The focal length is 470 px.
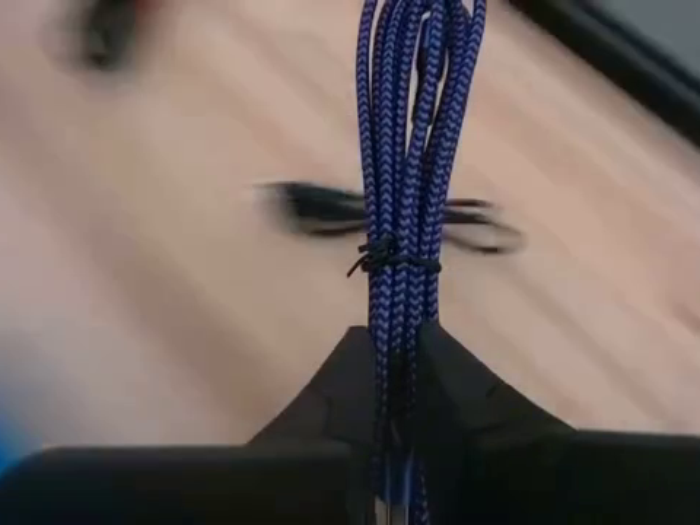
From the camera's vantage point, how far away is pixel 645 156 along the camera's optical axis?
0.878ft

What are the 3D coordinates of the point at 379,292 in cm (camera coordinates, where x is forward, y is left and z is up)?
(10.4, -0.7, -0.7)

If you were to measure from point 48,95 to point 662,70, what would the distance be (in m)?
0.350

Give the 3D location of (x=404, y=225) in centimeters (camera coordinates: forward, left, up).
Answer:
(10.5, -1.2, 0.8)

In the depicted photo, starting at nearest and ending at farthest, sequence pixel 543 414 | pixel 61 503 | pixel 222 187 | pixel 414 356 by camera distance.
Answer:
pixel 61 503, pixel 543 414, pixel 414 356, pixel 222 187

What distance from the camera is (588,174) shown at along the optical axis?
10.35 inches

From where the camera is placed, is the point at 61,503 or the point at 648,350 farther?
the point at 648,350

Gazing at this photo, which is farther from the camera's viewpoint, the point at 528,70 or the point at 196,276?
the point at 528,70

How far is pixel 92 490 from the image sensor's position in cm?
3.5

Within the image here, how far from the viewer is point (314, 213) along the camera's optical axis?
9.74 inches

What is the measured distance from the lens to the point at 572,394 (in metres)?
0.224

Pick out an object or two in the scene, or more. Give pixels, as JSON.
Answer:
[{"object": "blue braided cable", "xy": [407, 161]}]

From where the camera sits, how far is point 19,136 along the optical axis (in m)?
0.258

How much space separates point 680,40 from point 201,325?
1.151 feet

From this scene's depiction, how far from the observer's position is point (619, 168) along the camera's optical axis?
26.5 cm

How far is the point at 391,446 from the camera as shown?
9.9 cm

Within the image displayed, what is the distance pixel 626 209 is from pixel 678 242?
0.103 feet

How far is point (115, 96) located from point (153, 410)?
17.7cm
